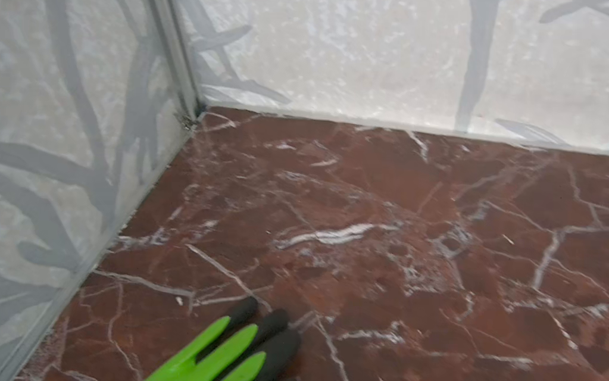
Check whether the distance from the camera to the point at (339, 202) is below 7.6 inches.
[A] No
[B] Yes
[A]
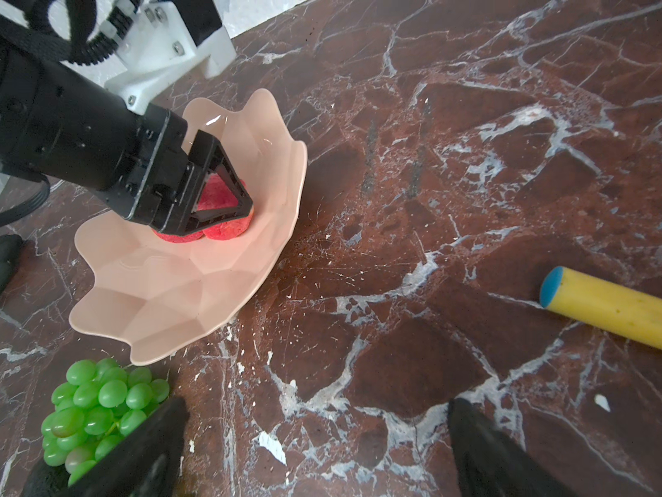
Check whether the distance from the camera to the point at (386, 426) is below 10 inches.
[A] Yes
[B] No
[A]
